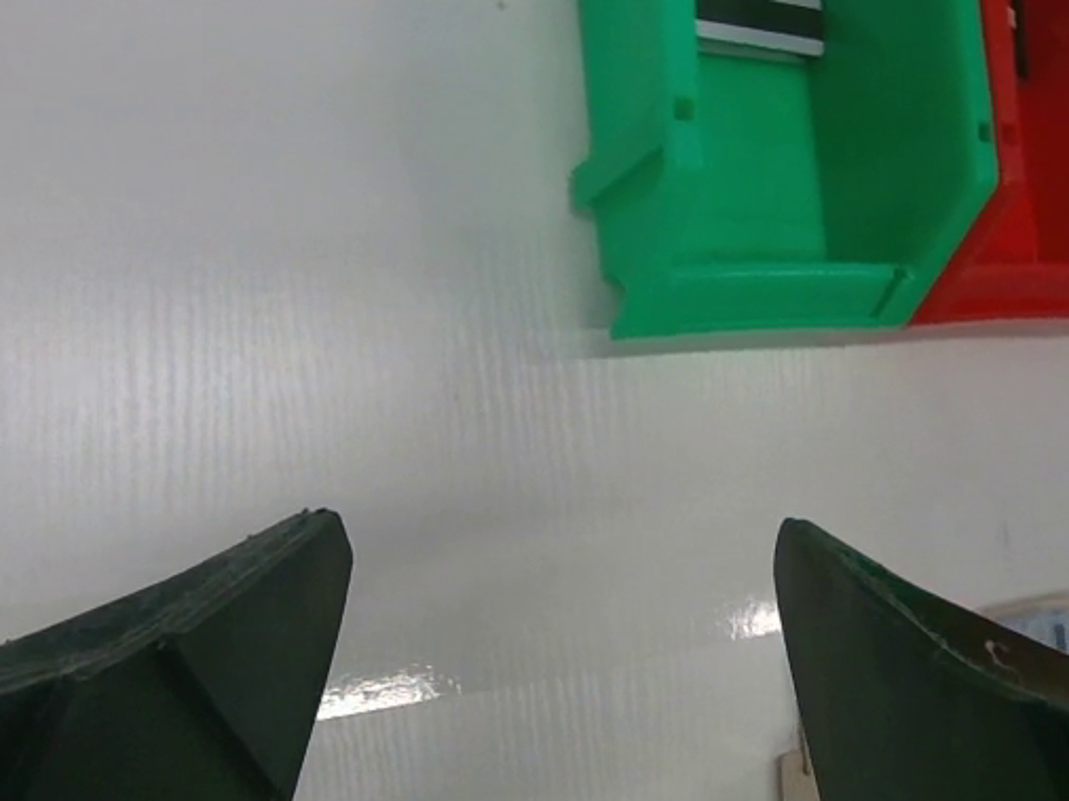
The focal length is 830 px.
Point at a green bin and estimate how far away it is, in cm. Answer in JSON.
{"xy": [765, 195], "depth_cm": 32.2}
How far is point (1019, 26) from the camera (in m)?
0.377
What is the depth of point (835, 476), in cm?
33.3
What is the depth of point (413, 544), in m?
0.269
